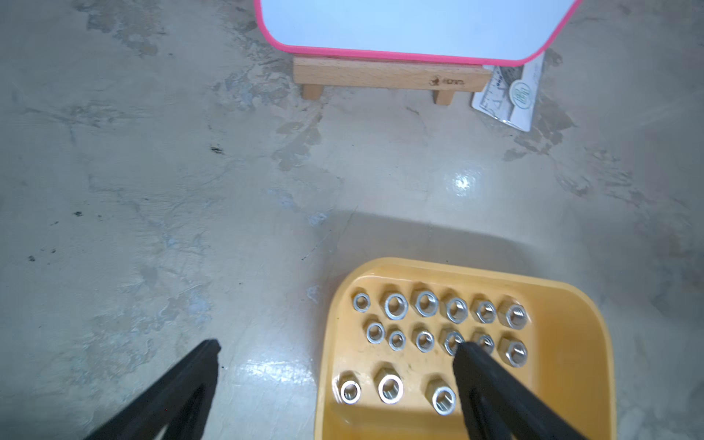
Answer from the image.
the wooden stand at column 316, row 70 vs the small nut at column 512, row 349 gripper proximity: The wooden stand
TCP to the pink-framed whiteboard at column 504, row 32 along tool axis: 7.7 inches
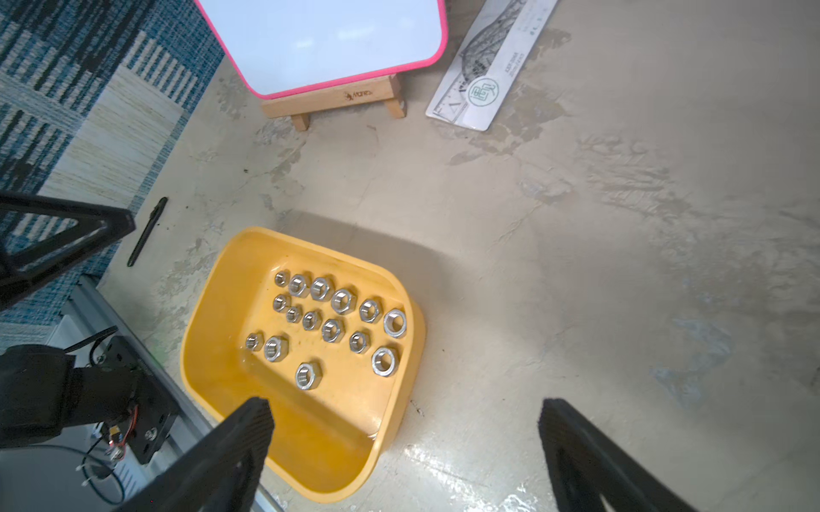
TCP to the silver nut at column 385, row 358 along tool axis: 5.8 inches
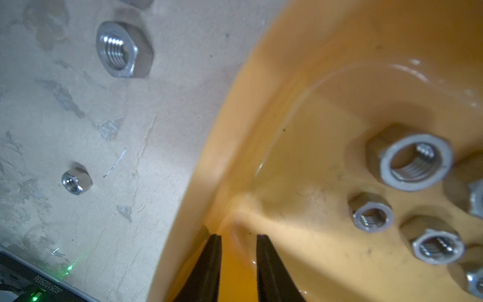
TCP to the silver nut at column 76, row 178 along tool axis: 2.0 inches
